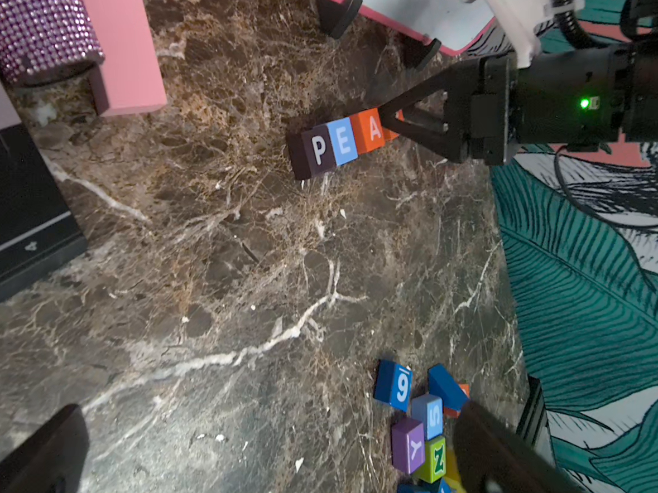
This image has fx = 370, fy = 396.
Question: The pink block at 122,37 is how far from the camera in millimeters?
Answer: 147 millimetres

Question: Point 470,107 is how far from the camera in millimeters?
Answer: 255 millimetres

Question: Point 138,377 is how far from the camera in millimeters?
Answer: 169 millimetres

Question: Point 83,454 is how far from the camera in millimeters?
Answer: 90 millimetres

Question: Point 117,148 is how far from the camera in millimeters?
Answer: 160 millimetres

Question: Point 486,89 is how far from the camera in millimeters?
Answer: 244 millimetres

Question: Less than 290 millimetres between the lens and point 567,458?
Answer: no

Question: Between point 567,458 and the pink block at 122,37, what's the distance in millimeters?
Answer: 851 millimetres

